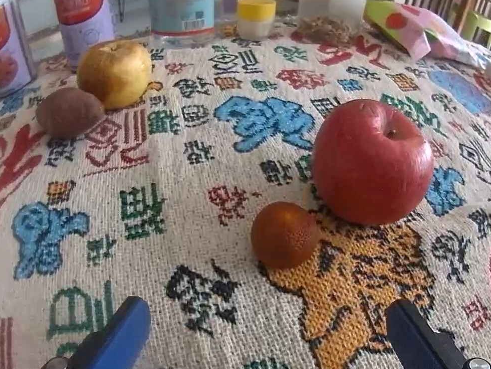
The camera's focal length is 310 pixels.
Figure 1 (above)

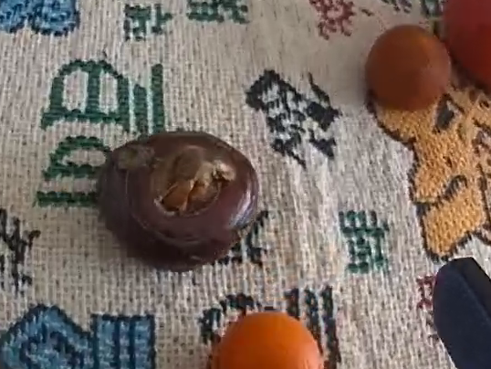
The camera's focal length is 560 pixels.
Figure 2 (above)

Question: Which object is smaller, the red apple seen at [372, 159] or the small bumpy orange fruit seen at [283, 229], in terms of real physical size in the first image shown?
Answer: the small bumpy orange fruit

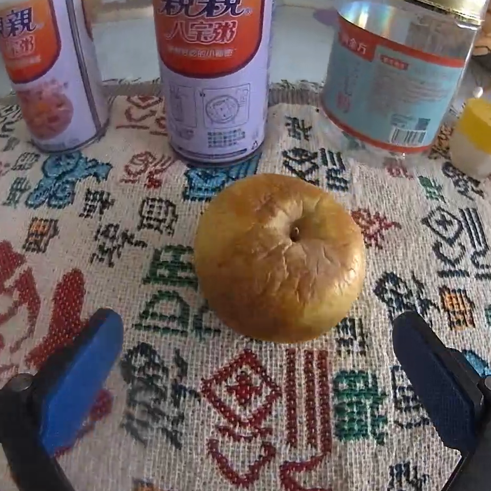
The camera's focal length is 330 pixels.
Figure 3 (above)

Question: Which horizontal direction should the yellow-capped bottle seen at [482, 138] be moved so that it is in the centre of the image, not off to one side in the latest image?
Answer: left

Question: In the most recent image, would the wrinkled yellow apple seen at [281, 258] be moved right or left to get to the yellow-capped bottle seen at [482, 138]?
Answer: right

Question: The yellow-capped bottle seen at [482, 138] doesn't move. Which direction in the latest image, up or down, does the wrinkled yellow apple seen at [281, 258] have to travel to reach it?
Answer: up

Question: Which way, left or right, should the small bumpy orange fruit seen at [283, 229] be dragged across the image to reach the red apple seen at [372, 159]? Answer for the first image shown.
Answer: right

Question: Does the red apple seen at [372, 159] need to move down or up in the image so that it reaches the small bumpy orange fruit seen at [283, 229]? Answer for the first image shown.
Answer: down

